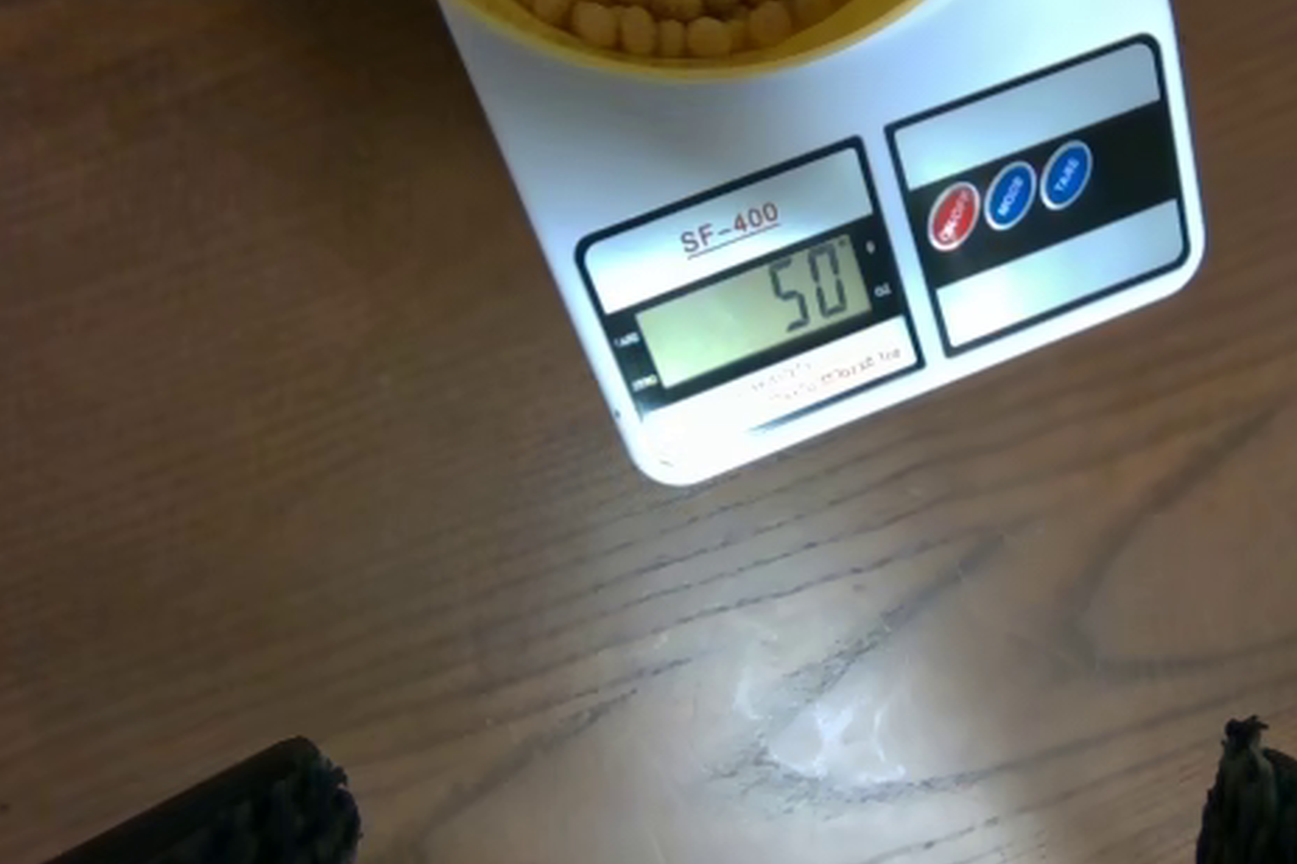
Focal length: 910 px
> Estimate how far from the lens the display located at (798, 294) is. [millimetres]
It's about 208 mm away.
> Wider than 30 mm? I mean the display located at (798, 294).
no
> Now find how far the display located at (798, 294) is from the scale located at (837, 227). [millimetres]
Around 17 mm, point to point.
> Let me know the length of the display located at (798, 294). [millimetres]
Maybe 51 mm.
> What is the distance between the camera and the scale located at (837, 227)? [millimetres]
Somewhere near 204 mm.
